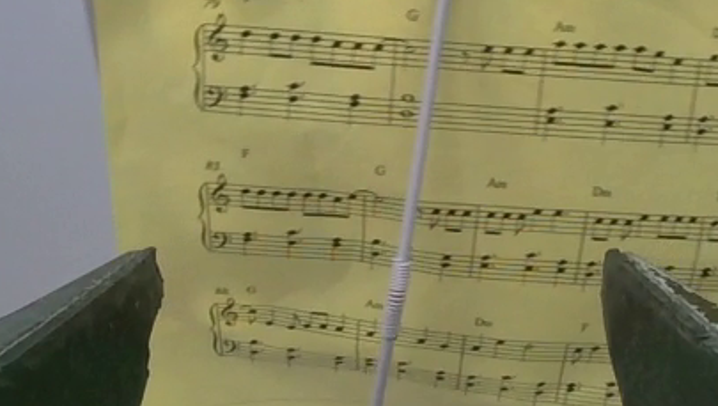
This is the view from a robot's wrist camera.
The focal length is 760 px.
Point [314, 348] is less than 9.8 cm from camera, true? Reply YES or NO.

NO

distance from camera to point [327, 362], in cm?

~22.3 cm

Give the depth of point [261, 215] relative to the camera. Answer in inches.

~7.8 in

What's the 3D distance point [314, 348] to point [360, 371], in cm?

~1.6 cm

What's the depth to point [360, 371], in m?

~0.226 m

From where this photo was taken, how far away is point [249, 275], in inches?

~8.1 in

